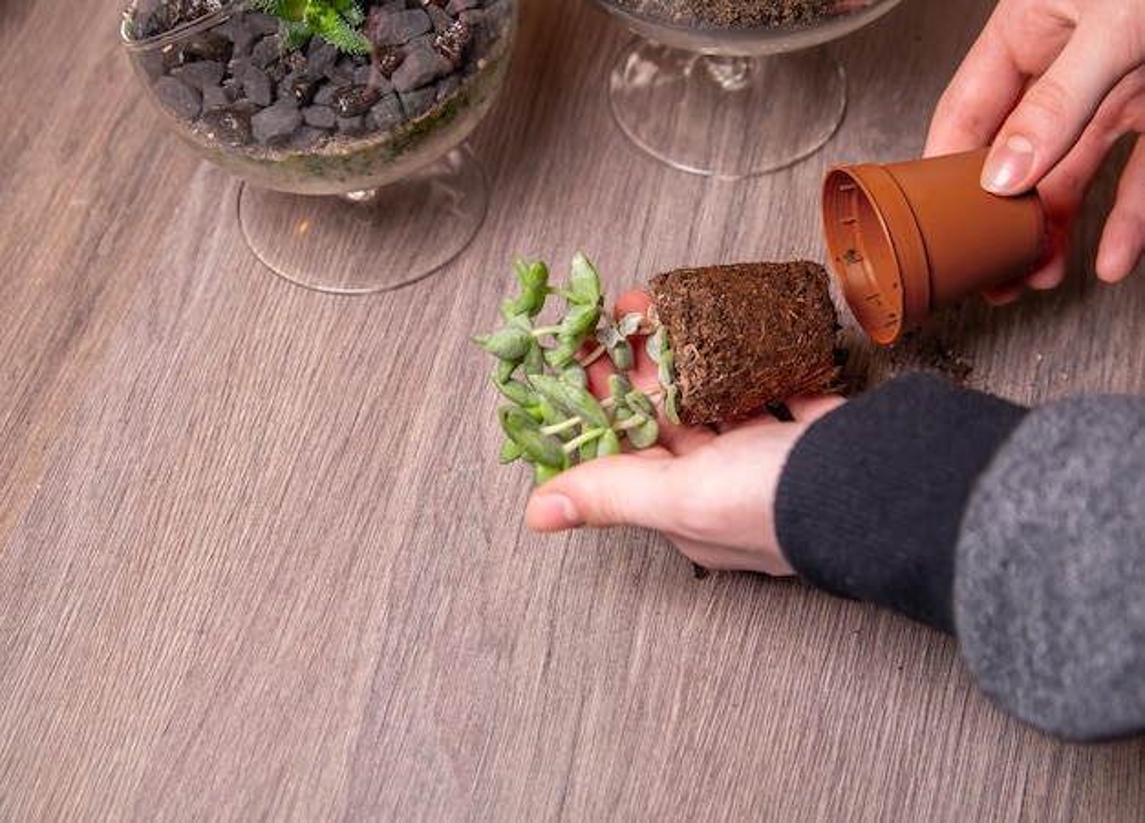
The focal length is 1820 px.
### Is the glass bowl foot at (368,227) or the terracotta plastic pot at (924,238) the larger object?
glass bowl foot

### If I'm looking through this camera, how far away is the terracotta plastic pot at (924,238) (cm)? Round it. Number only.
60

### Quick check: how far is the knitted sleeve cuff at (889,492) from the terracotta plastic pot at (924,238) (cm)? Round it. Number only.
10

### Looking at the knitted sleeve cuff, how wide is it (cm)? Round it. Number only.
7

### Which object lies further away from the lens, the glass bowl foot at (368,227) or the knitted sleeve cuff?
glass bowl foot

